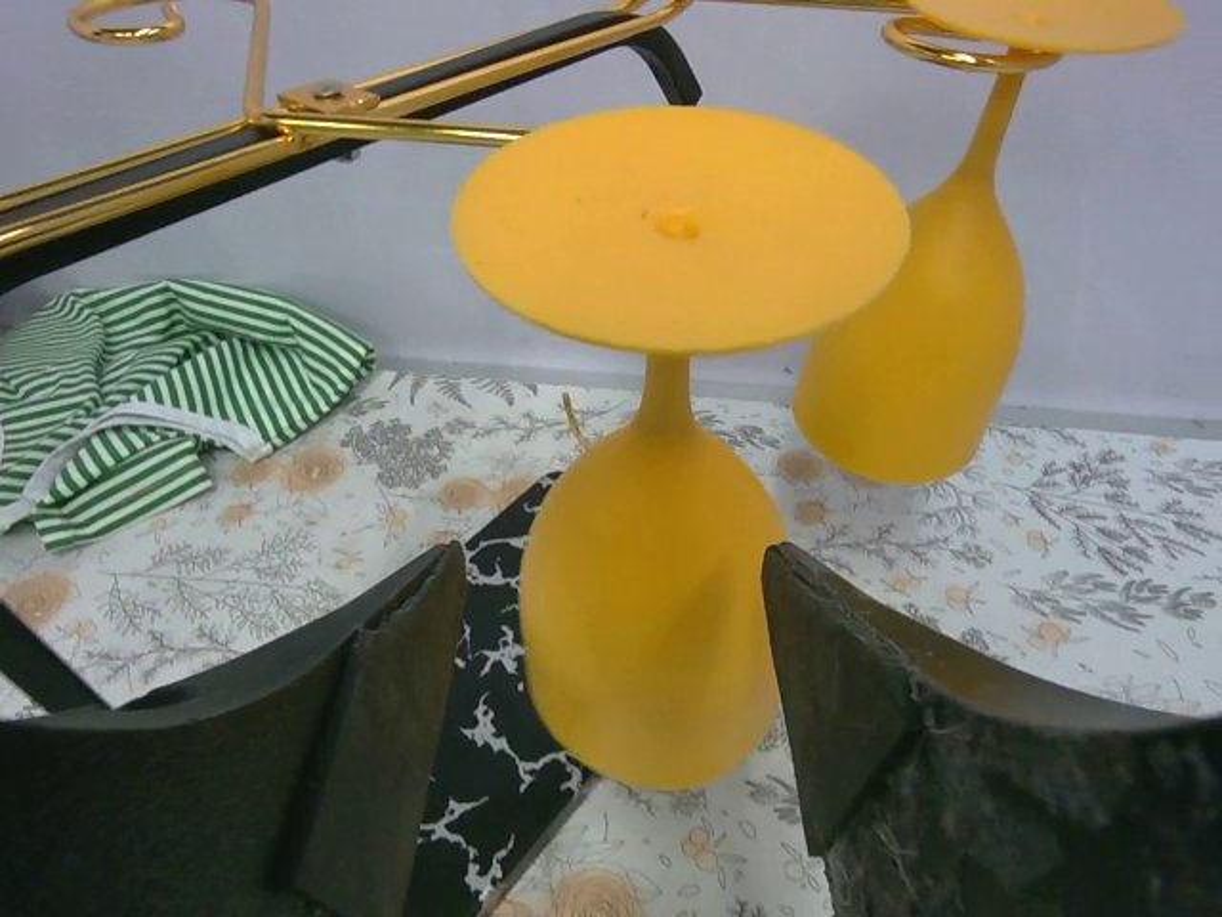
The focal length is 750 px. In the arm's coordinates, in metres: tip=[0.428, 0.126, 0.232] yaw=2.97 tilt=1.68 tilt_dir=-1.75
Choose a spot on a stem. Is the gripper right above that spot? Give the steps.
Stem: pixel (663, 411)
Going straight down, the gripper lands at: (614, 560)
Gap right in the image ≈ 0.011 m
Gap up in the image ≈ 0.027 m
Image right, in the arm's axes = (cos(yaw), sin(yaw)) = (cos(2.97), sin(2.97)) = (-0.985, 0.171)
Image up, in the arm's axes = (-sin(yaw), cos(yaw)) = (-0.171, -0.985)
Move = gap right × image right + gap up × image up = 0.011 × (-0.985, 0.171) + 0.027 × (-0.171, -0.985) = (-0.015, -0.025) m
Goal = tip + move = (0.428, 0.126) + (-0.015, -0.025) = (0.413, 0.101) m
Length of the move = √((-0.015)² + (-0.025)²) = 0.029 m
Lined up (within 0.02 m)? 0.029 ≥ 0.02, so no
